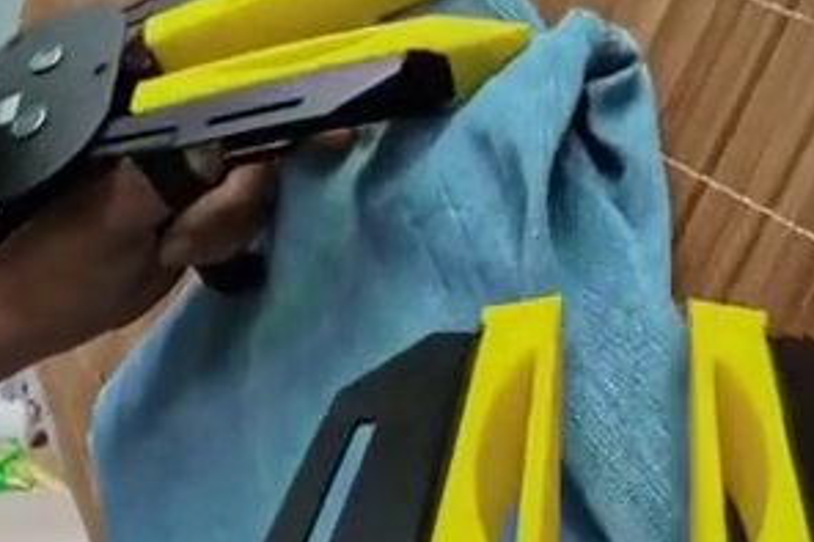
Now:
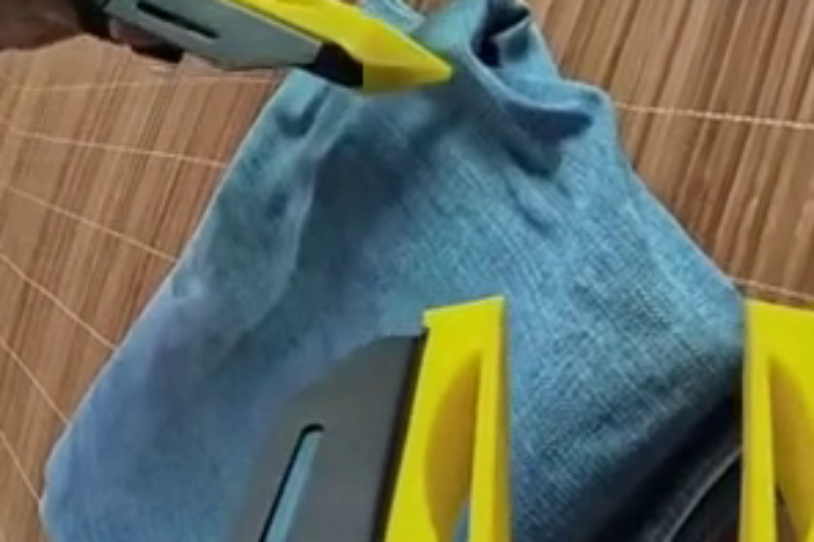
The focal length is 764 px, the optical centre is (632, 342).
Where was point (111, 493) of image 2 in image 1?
[151, 480]
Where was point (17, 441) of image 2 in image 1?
hidden
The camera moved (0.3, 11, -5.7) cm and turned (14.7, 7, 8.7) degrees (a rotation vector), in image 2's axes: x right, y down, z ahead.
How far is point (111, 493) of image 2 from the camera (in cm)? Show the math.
Same point in image 1: (151, 480)
Lens distortion: too large to triangulate
Depth ≈ 33.0 cm
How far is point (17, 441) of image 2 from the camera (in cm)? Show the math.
Same point in image 1: hidden, so can't triangulate
Depth ≈ 54.9 cm
